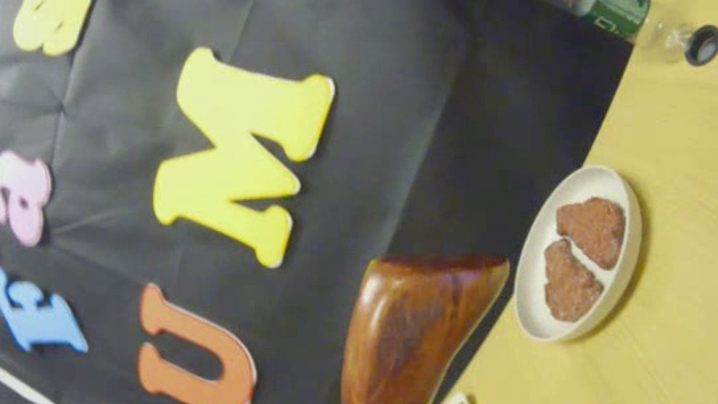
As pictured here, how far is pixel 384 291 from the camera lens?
0.261 feet

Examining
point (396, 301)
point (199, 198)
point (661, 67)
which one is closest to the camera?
point (396, 301)

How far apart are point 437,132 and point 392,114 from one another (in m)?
0.074

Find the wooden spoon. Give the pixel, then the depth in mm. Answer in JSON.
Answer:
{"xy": [403, 362], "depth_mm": 80}

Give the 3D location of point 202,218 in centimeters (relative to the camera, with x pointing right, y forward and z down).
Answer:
(-28.4, 73.4, 2.8)

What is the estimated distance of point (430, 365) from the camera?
80 mm

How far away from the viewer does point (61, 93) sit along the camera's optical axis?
0.719 metres

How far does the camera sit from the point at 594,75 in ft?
1.841

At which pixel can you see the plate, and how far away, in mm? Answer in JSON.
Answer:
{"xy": [573, 256], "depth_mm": 434}

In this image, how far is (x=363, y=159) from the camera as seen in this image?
2.165 feet

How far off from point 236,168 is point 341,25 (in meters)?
0.318

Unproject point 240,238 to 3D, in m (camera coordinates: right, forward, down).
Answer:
(-0.209, 0.729, 0.069)

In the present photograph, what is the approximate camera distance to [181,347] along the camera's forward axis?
794 mm

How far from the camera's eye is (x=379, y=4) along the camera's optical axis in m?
0.587

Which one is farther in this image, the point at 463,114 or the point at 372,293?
the point at 463,114

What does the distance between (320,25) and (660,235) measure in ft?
1.862

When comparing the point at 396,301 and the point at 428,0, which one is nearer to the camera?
the point at 396,301

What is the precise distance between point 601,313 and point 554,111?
0.379 metres

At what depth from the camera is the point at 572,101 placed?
0.577 m
